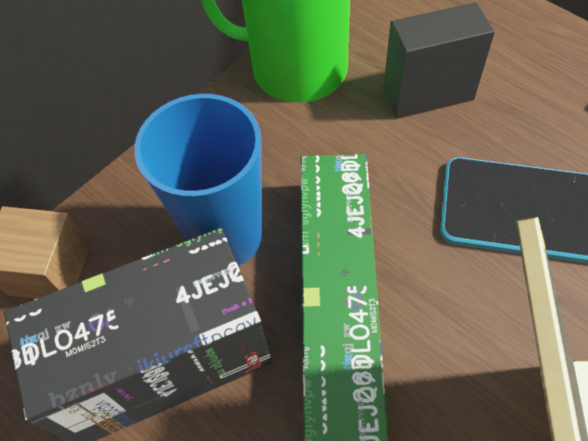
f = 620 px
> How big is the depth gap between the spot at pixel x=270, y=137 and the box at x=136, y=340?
Around 15.7 cm, I think.
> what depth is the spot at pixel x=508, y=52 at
The depth is 51.1 cm.
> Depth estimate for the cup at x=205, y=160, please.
40.0 cm or so.
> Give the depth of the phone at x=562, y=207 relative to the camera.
Roughly 42.5 cm.
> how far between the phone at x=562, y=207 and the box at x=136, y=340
Just about 29.6 cm.
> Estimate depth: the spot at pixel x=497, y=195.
That's 43.3 cm.
